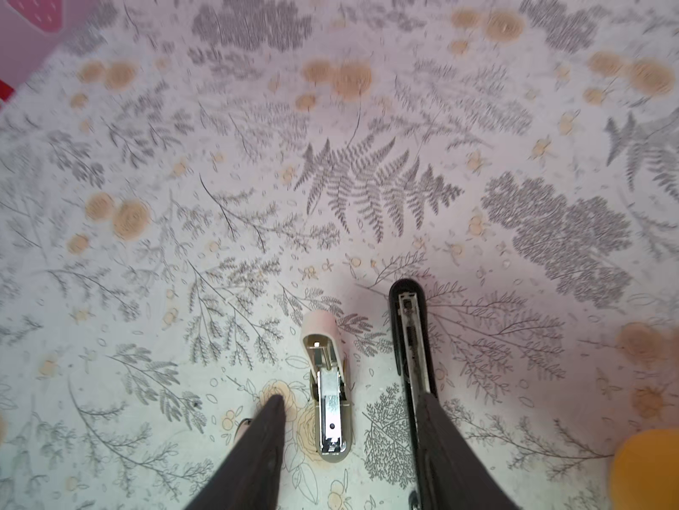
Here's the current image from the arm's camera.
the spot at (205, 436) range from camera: 23.5 cm.
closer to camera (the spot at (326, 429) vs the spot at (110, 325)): The spot at (326, 429).
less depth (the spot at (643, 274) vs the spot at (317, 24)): The spot at (643, 274).
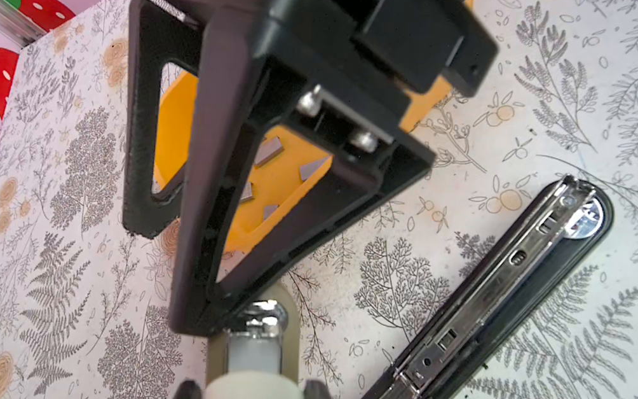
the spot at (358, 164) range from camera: 11.2 cm.
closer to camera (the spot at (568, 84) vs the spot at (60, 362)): The spot at (568, 84).
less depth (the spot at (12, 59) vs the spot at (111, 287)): The spot at (111, 287).
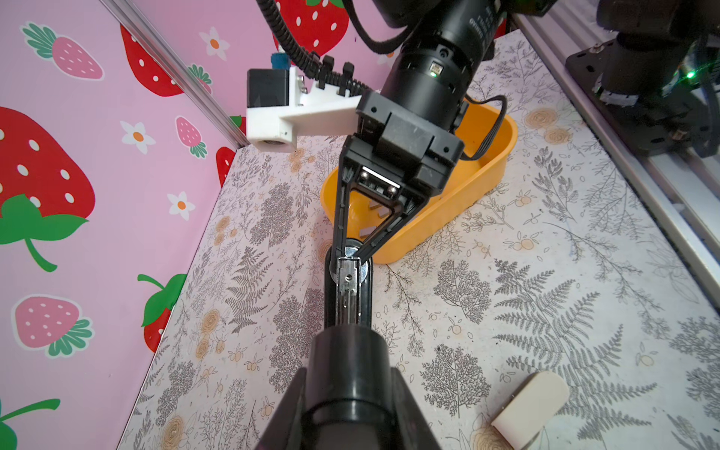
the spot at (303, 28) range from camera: 54.3 cm.
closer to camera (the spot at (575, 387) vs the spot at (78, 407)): The spot at (575, 387).
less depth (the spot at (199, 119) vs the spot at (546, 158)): The spot at (546, 158).
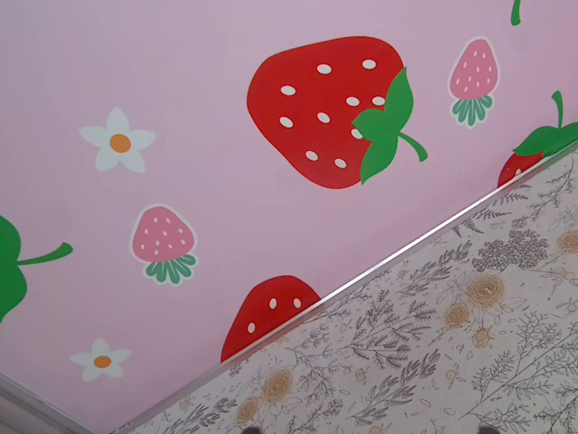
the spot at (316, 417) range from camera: 45.3 cm.
